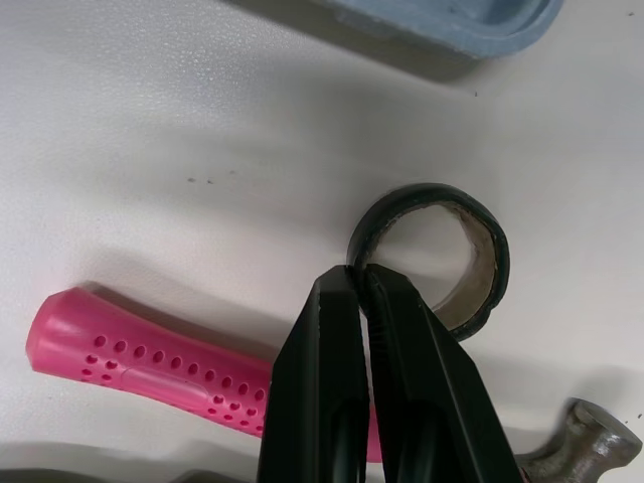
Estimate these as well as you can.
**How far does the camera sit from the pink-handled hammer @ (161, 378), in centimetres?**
9.9 centimetres

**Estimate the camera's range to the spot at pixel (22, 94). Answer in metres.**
0.080 metres

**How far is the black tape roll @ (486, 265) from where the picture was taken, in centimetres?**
10.2 centimetres

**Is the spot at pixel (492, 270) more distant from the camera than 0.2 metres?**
No

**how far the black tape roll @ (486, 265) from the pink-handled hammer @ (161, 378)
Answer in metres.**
0.089 metres

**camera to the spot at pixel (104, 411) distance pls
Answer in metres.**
0.109 metres

